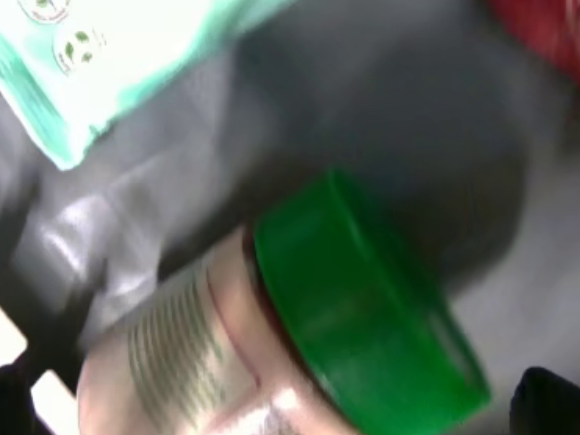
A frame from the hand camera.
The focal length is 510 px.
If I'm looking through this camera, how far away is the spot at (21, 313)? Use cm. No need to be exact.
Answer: 16 cm
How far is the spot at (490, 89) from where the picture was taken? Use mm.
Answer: 142 mm
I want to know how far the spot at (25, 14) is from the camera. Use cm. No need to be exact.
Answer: 12 cm
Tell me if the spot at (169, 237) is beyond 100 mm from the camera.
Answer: yes
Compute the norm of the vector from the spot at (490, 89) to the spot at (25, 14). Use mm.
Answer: 122 mm
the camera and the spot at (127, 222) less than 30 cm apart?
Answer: yes
